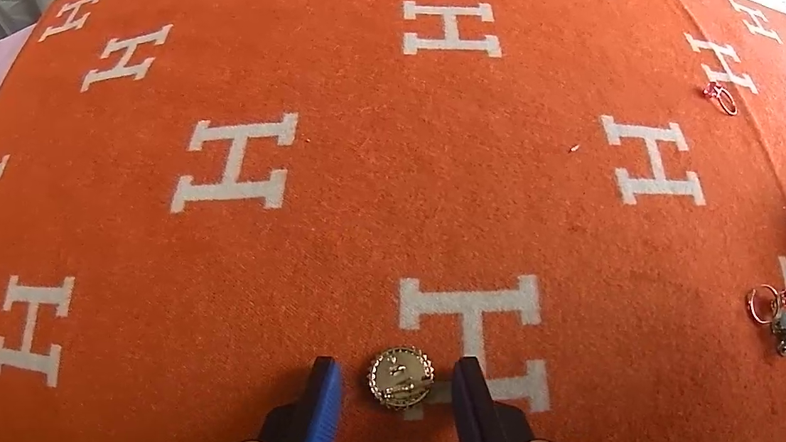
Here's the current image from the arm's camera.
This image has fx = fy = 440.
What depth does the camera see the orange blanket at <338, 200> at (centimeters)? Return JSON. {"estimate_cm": 15.2}
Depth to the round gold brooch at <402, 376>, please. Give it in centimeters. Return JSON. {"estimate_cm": 12.5}
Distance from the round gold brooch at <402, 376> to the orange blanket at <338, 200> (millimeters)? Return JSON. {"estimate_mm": 65}
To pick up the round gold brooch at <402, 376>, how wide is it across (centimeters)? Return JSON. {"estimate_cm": 2.0}
